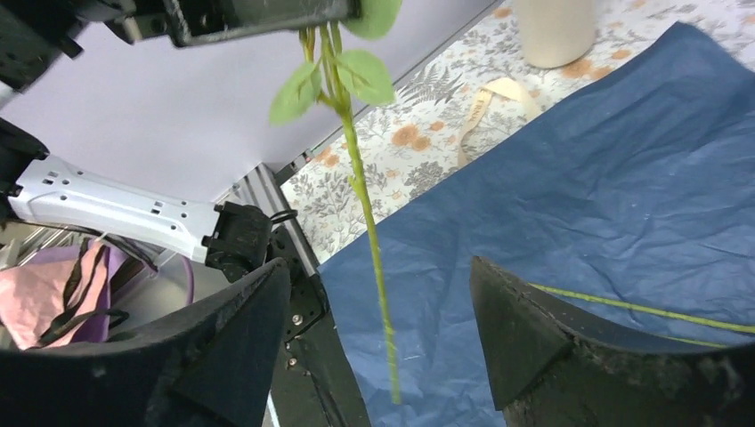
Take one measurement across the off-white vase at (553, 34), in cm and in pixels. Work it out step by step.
Physical span: about 10.3 cm
Edges: (518, 34), (596, 34)
Apparent span = 596 - 518 = 78 px
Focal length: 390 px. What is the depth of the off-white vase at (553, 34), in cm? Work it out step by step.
Distance from the camera = focal length * physical span / apparent span = 390 * 10.3 / 78 = 51.5 cm
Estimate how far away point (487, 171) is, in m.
0.489
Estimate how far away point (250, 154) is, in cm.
77.2
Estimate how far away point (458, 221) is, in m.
0.484
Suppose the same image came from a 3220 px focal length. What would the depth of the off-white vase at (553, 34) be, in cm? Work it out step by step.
Distance from the camera = focal length * physical span / apparent span = 3220 * 10.3 / 78 = 425.2 cm
